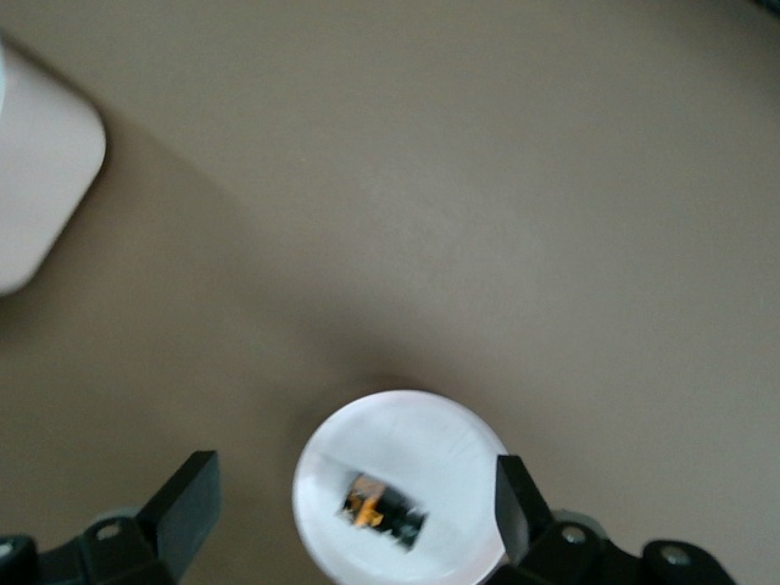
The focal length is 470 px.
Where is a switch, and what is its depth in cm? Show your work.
Location: (382, 508)
Endpoints: (347, 494), (421, 528)
Size in the image = sqrt((421 - 347)**2 + (528 - 494)**2) = 81 px
Real size ~ 6.5 cm
Depth = focal length * real size / size in the image = 470 * 6.5 / 81 = 37.7 cm
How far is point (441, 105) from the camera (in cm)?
39.9
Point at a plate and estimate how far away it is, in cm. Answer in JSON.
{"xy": [414, 439], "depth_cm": 40.7}
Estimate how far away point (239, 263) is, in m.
0.42
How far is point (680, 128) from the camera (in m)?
0.38
